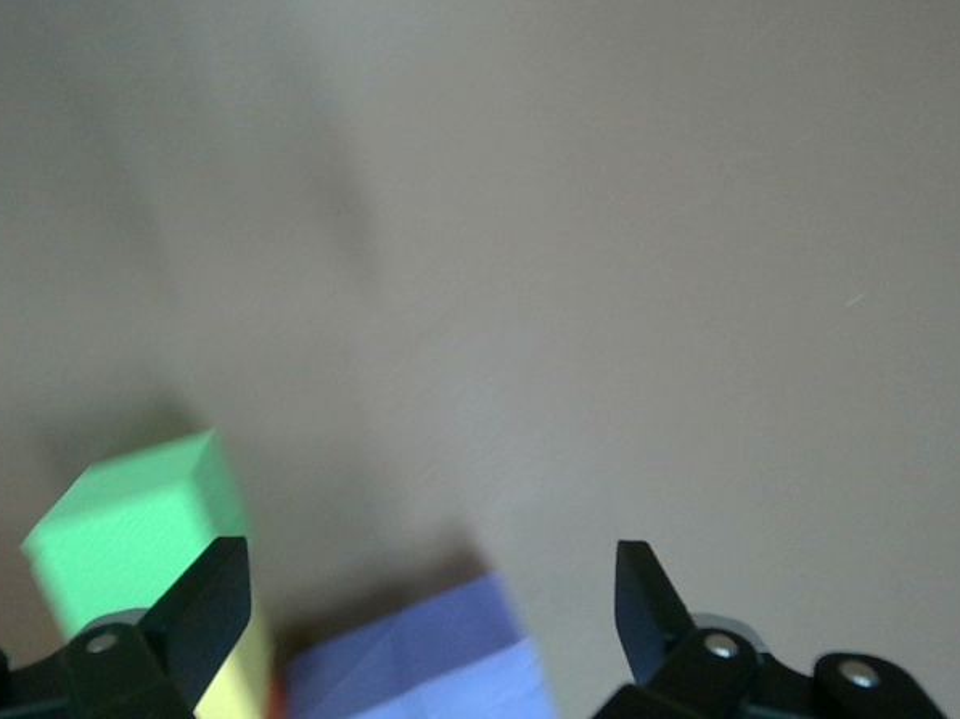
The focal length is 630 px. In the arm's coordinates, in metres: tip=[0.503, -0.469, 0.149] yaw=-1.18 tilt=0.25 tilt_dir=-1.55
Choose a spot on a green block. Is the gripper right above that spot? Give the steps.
Green block: at (142, 513)
Going straight down, the gripper lands at: (379, 411)
Offset right in the picture ≈ -0.097 m
Offset up in the picture ≈ -0.015 m
Picture right, in the arm's axes = (cos(yaw), sin(yaw)) = (cos(-1.18), sin(-1.18)) = (0.381, -0.925)
Picture up, in the arm's axes = (-sin(yaw), cos(yaw)) = (0.925, 0.381)
Move = offset right · picture right + offset up · picture up = -0.097 · (0.381, -0.925) + (-0.015) · (0.925, 0.381) = (-0.051, 0.084) m
New position = tip + move = (0.503, -0.469) + (-0.051, 0.084) = (0.452, -0.385) m
Distance to move = √((-0.051)² + 0.084²) = 0.098 m
Lined up (within 0.02 m)? 0.098 ≥ 0.02, so no
